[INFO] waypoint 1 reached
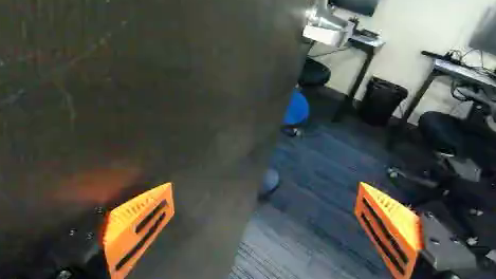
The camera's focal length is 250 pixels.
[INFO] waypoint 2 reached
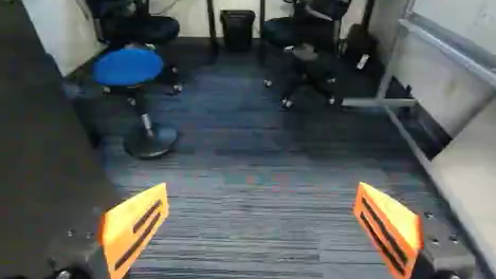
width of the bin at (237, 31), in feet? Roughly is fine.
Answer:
1 foot
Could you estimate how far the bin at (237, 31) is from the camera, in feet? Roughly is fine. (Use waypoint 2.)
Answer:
9 feet
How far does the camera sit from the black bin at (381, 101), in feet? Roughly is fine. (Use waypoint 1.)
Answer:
8 feet
